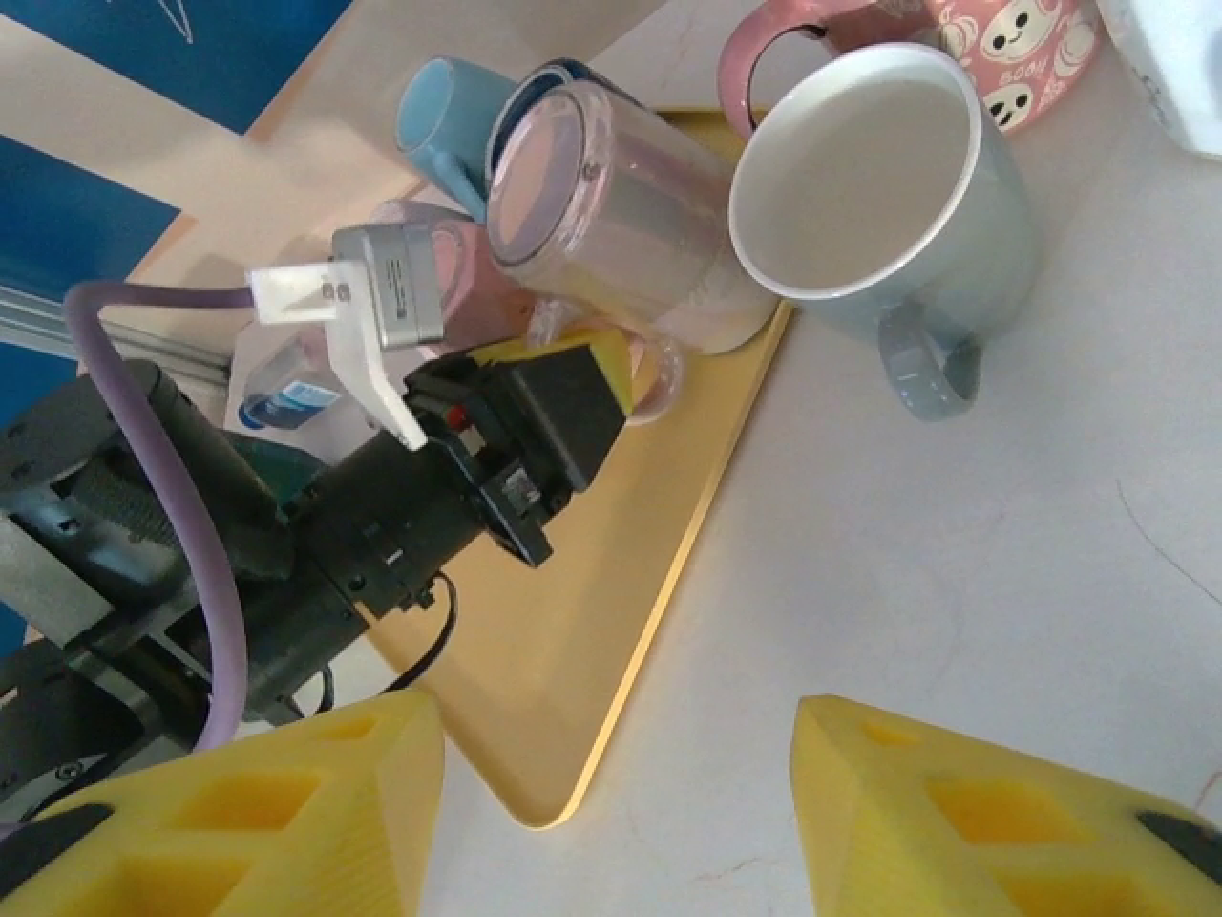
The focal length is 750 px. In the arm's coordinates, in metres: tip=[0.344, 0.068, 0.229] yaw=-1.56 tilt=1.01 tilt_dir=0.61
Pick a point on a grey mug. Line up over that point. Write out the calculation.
Grey mug: pixel (881, 209)
Spot straight below the gripper: (1052, 708)
Error right in the picture ≈ -0.003 m
Error up in the picture ≈ 0.145 m
Picture right, in the arm's axes = (cos(yaw), sin(yaw)) = (cos(-1.56), sin(-1.56)) = (0.011, -1.000)
Picture up, in the arm's axes = (-sin(yaw), cos(yaw)) = (1.000, 0.011)
Move = error right * picture right + error up * picture up = -0.003 * (0.011, -1.000) + 0.145 * (1.000, 0.011) = (0.145, 0.005) m
New position = tip + move = (0.344, 0.068) + (0.145, 0.005) = (0.489, 0.073) m
Length of the move = sqrt(0.145^2 + 0.005^2) = 0.145 m
Already lined up (within 0.02 m)? 0.145 >= 0.02, so no
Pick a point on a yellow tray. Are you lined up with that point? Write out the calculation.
Yellow tray: pixel (646, 629)
Spot straight below the gripper: (1052, 708)
Error right in the picture ≈ -0.166 m
Error up in the picture ≈ 0.034 m
Picture right, in the arm's axes = (cos(yaw), sin(yaw)) = (cos(-1.56), sin(-1.56)) = (0.011, -1.000)
Picture up, in the arm's axes = (-sin(yaw), cos(yaw)) = (1.000, 0.011)
Move = error right * picture right + error up * picture up = -0.166 * (0.011, -1.000) + 0.034 * (1.000, 0.011) = (0.032, 0.166) m
New position = tip + move = (0.344, 0.068) + (0.032, 0.166) = (0.376, 0.234) m
Length of the move = sqrt(0.032^2 + 0.166^2) = 0.169 m
Lined up (within 0.02 m)? 0.169 >= 0.02, so no
